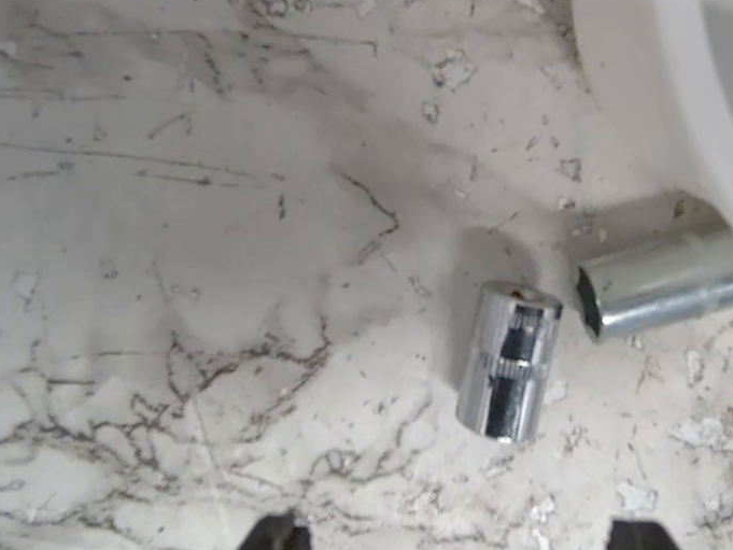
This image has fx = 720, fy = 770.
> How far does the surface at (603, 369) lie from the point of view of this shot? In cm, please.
approx. 15.9 centimeters
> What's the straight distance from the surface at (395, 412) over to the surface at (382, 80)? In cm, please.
approx. 6.4 centimeters
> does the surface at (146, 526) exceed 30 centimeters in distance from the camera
no
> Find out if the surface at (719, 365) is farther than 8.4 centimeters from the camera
yes
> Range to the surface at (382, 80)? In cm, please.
approx. 14.1 centimeters
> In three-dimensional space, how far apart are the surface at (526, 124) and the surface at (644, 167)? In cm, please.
approx. 2.8 centimeters
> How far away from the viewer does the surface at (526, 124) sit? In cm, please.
approx. 14.5 centimeters
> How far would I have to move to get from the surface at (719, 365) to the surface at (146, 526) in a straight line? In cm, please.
approx. 12.4 centimeters
